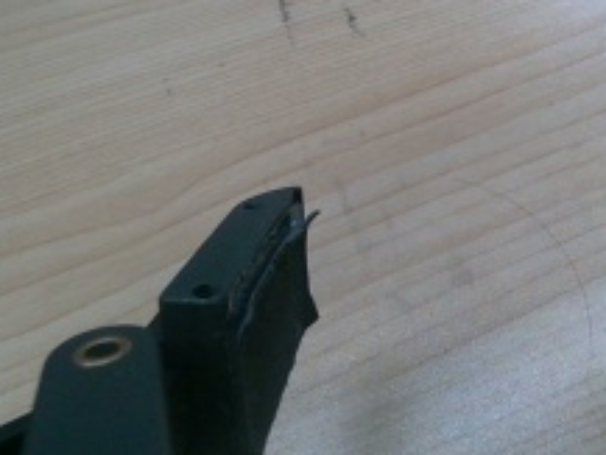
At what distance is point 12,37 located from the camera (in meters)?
0.239

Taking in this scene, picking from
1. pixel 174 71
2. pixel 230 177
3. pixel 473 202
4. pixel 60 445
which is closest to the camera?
pixel 60 445

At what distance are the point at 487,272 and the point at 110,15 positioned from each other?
17.0 centimetres

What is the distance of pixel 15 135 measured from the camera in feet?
0.689

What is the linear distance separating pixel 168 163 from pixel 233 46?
0.049 m

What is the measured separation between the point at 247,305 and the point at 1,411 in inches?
4.27

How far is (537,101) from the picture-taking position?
0.538 ft

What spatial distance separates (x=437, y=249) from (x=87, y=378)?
98 millimetres

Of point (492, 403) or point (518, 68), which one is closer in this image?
point (492, 403)

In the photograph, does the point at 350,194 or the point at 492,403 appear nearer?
the point at 492,403

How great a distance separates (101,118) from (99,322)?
0.071 meters

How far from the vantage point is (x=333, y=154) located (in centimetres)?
17.3

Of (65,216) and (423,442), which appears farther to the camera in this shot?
(65,216)

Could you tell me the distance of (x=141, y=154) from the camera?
0.630 feet

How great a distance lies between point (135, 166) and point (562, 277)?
0.415 ft

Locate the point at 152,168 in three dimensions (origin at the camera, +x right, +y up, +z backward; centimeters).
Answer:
(-4.3, 1.8, -18.8)

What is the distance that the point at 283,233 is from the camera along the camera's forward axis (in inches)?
3.68

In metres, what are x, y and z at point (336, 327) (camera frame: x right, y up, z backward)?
(0.009, -0.024, -0.147)

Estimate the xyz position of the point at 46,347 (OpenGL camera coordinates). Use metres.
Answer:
(-0.062, -0.030, -0.166)

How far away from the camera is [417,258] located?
15.0 cm

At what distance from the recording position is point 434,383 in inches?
5.23

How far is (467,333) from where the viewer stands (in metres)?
0.136

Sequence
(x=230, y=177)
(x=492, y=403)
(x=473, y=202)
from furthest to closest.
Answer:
1. (x=230, y=177)
2. (x=473, y=202)
3. (x=492, y=403)
